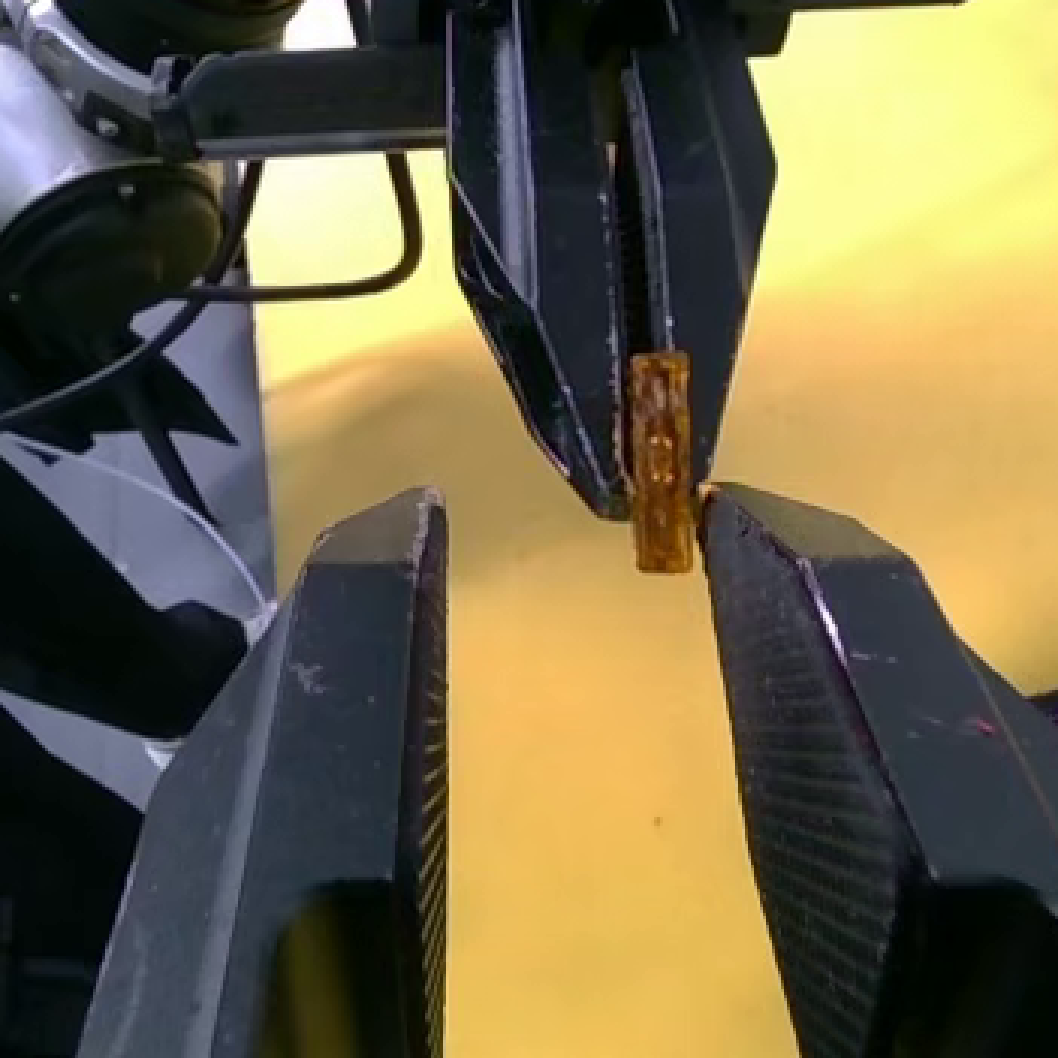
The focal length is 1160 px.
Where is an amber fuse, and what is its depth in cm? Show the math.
Position in the image: (664, 465)
Edge pixels: (658, 350), (667, 570)
Span in the image = √((667 - 658)² + (570 - 350)²) = 220 px
Actual span ≈ 2.0 cm
Distance = focal length · actual span / span in the image = 1160 · 2.0 / 220 = 10.5 cm
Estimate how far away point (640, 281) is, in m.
0.124
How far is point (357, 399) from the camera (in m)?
0.387
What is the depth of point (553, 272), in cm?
11.8
